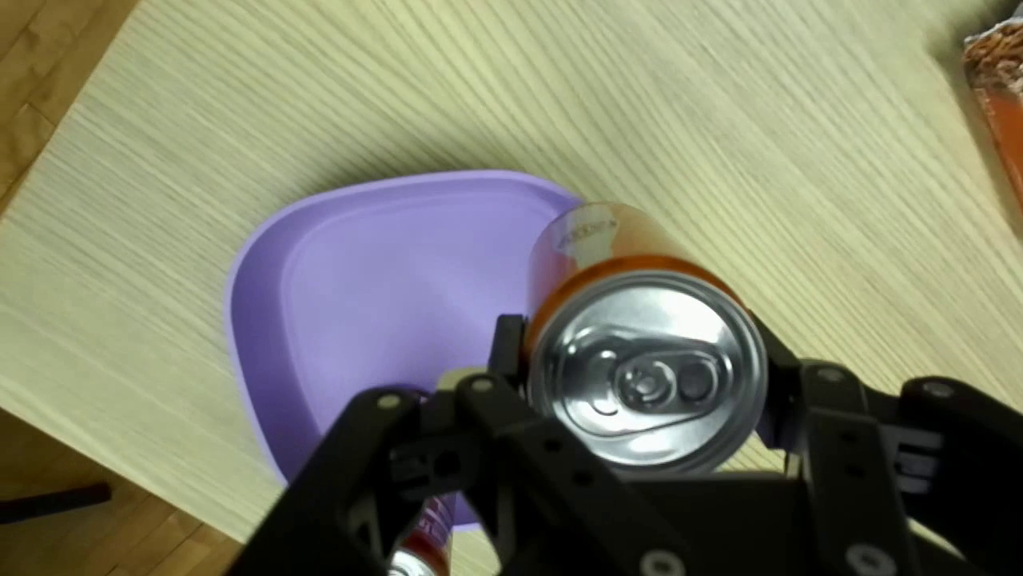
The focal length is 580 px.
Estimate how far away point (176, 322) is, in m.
0.289
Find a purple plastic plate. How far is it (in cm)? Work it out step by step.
Location: (378, 277)
Edges: (235, 375), (553, 185)
Size in pixels = √((553 - 235)² + (375 - 185)²) = 370 px
True size ≈ 16.7 cm
Depth = focal length × true size / size in pixels = 580 × 16.7 / 370 = 26.2 cm
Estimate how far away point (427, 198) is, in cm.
26.8
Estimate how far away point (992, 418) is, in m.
0.107
